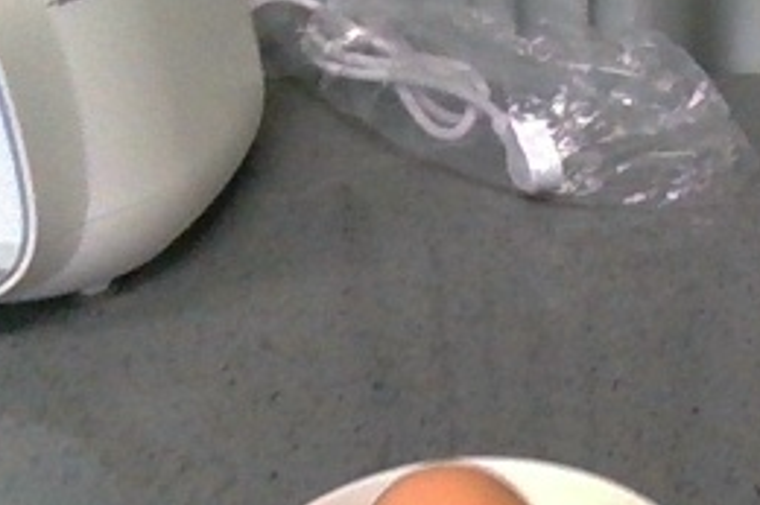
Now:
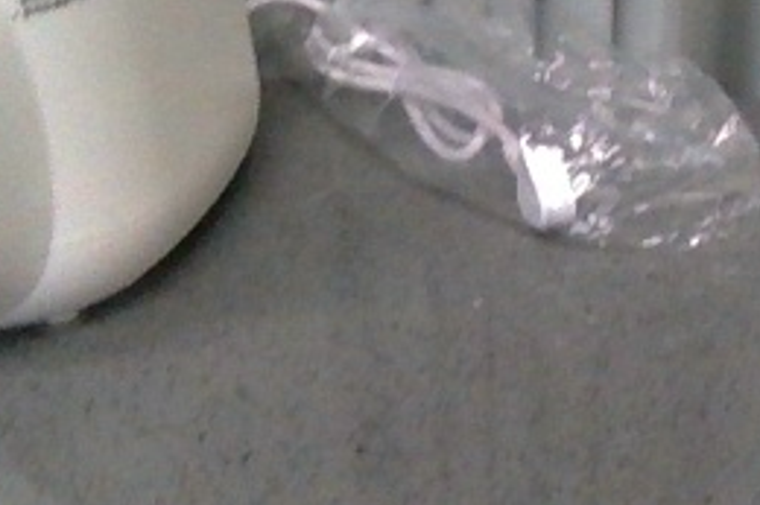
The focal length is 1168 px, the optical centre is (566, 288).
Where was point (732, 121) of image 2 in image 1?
[703, 86]
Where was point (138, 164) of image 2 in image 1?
[161, 141]
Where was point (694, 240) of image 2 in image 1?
[673, 195]
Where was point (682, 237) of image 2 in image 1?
[662, 193]
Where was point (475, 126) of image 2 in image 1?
[464, 106]
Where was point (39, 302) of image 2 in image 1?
[76, 270]
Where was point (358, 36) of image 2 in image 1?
[351, 30]
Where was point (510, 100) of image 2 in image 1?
[495, 78]
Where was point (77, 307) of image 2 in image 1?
[110, 277]
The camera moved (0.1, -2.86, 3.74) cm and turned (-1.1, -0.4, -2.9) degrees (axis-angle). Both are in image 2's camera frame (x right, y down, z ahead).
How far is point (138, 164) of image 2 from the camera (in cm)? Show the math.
In image 1: (161, 141)
Lens distortion: small
Without the rotation = (161, 141) rotated by (1.1, 0.4, 2.9) degrees = (178, 98)
Disparity in y = 98 − 164 = -66 px
Pixels from centre = 98 − 288 = -190 px
Depth = (focal length × move down − pixels from centre × move ahead) ÷ disparity = (1168 × (-2.86) − (-190) × 3.74) ÷ (-66) = (-3340.48 − (-710.6)) ÷ (-66) = -2629.88 ÷ (-66) = 39.8 cm
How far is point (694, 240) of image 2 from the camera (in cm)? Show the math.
In image 1: (673, 195)
Lens distortion: small
Without the rotation = (673, 195) rotated by (1.1, 0.4, 2.9) degrees = (687, 178)
Disparity in y = 178 − 240 = -62 px
Pixels from centre = 178 − 288 = -110 px
Depth = (focal length × move down − pixels from centre × move ahead) ÷ disparity = (1168 × (-2.86) − (-110) × 3.74) ÷ (-62) = (-3340.48 − (-411.4)) ÷ (-62) = -2929.08 ÷ (-62) = 47.2 cm
